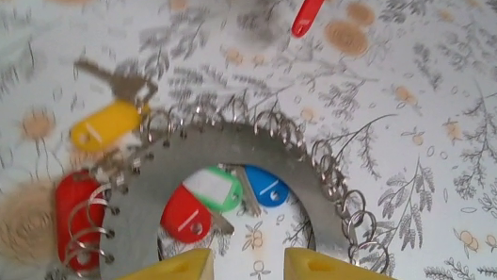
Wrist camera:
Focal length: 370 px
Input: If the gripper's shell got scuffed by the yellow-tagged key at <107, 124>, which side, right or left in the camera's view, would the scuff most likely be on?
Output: left
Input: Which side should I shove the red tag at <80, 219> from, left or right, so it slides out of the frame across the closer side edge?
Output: right
